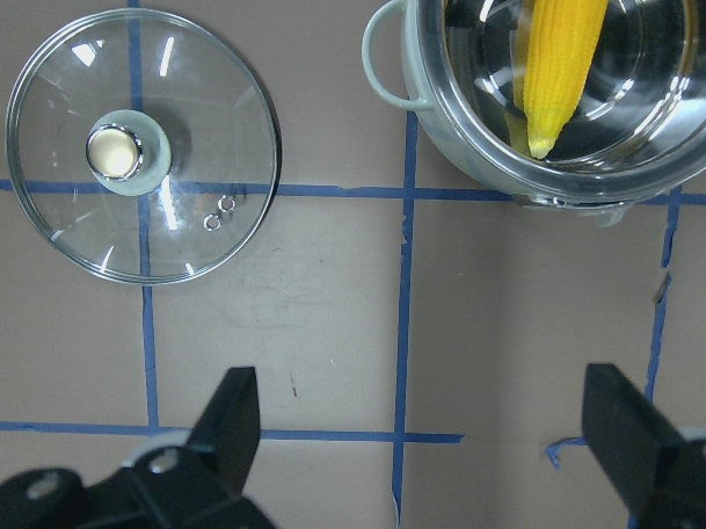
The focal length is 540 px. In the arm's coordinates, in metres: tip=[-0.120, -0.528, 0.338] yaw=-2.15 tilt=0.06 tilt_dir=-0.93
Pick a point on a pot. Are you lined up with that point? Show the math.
Pot: at (655, 120)
Going straight down, the gripper lands at: (394, 235)
Error right in the image ≈ 0.200 m
Error up in the image ≈ 0.094 m
Image right, in the arm's axes = (cos(yaw), sin(yaw)) = (cos(-2.15), sin(-2.15)) = (-0.547, -0.837)
Image up, in the arm's axes = (-sin(yaw), cos(yaw)) = (0.837, -0.547)
Move = error right × image right + error up × image up = 0.200 × (-0.547, -0.837) + 0.094 × (0.837, -0.547) = (-0.031, -0.219) m
New position = tip + move = (-0.120, -0.528) + (-0.031, -0.219) = (-0.151, -0.747) m
Distance to move = √((-0.031)² + (-0.219)²) = 0.221 m
Lined up (within 0.02 m)? 0.221 ≥ 0.02, so no
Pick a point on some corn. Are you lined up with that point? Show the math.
Corn: at (570, 6)
Going straight down, the gripper lands at: (394, 235)
Error right in the image ≈ 0.119 m
Error up in the image ≈ 0.166 m
Image right, in the arm's axes = (cos(yaw), sin(yaw)) = (cos(-2.15), sin(-2.15)) = (-0.547, -0.837)
Image up, in the arm's axes = (-sin(yaw), cos(yaw)) = (0.837, -0.547)
Move = error right × image right + error up × image up = 0.119 × (-0.547, -0.837) + 0.166 × (0.837, -0.547) = (0.074, -0.190) m
New position = tip + move = (-0.120, -0.528) + (0.074, -0.190) = (-0.046, -0.718) m
Distance to move = √(0.074² + (-0.190)²) = 0.204 m
Lined up (within 0.02 m)? 0.204 ≥ 0.02, so no
